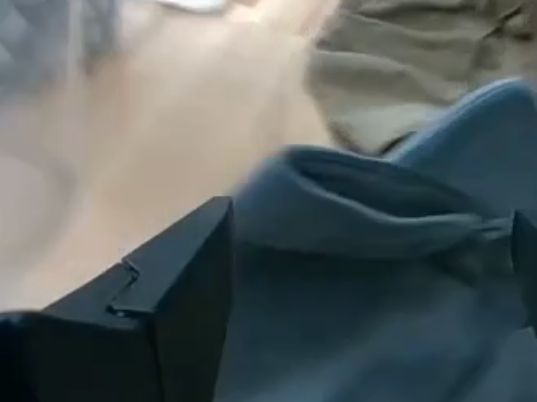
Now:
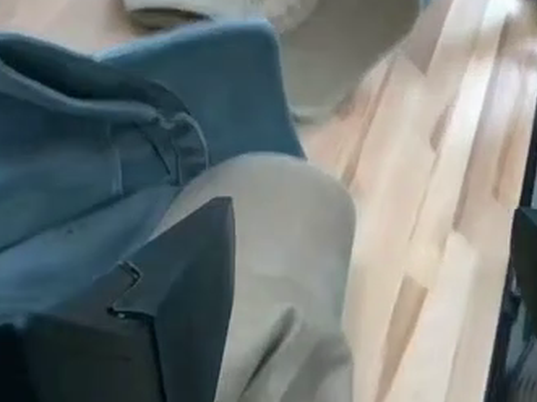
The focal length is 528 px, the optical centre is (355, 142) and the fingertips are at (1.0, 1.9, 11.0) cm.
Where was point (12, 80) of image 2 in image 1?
[318, 202]
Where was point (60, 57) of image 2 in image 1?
[353, 165]
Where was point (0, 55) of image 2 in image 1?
[299, 170]
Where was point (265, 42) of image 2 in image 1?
[528, 106]
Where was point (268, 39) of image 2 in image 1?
[530, 101]
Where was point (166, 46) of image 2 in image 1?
[442, 130]
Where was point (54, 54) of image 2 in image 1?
[345, 163]
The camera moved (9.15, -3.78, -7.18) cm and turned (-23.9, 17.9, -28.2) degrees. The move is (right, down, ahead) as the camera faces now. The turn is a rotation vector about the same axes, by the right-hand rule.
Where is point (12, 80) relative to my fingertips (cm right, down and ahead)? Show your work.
Match in image 1: (318, 202)
Lens distortion: small
With the camera's turn undone = (318, 202) rotated by (23.9, -17.9, 28.2) degrees = (172, -94)
Parallax in y = -94 − 80 = -174 px
Pixels from centre = -94 − 142 = -236 px
Depth = (focal length × move down − pixels from centre × move ahead) / parallax = (528 × (-3.78) − (-236) × (-7.18)) / (-174) = (-1995.84 − 1694.48) / (-174) = -3690.32 / (-174) = 21.2 cm
Right of the camera ≈ -14.0 cm
Down from the camera ≈ -2.5 cm
From the fingertips = (right, down, depth) − fingertips = (-14.0, -2.5, 21.2) − (1.0, 1.9, 11.0) = (-15.0, -4.4, 10.2) cm
Is that point where the fingertips would close? no
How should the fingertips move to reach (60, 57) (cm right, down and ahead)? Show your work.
Match in image 1: (353, 165)
Lens distortion: small
With the camera's turn undone = (353, 165) rotated by (23.9, -17.9, 28.2) degrees = (227, -111)
Parallax in y = -111 − 57 = -168 px
Pixels from centre = -111 − 142 = -253 px
Depth = (focal length × move down − pixels from centre × move ahead) / parallax = (528 × (-3.78) − (-253) × (-7.18)) / (-168) = (-1995.84 − 1816.54) / (-168) = -3812.38 / (-168) = 22.7 cm
Right of the camera = (x − centre x) × depth / focal length = (60 − 355) × 22.7 / 528 = -12.7 cm
Down from the camera = (y − centre y) × depth / focal length = (57 − 142) × 22.7 / 528 = -3.7 cm
From the fingertips = (right, down, depth) − fingertips = (-12.7, -3.7, 22.7) − (1.0, 1.9, 11.0) = (-13.7, -5.6, 11.7) cm
Is that point where the fingertips would close? no
